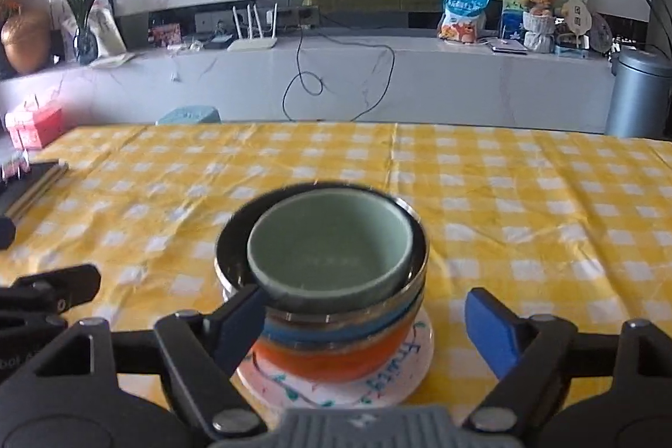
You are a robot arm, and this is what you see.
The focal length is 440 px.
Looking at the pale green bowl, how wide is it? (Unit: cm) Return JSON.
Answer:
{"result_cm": 9.6}
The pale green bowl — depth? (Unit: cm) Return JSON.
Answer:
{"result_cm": 28.8}
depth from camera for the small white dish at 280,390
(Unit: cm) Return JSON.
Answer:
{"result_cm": 26.8}
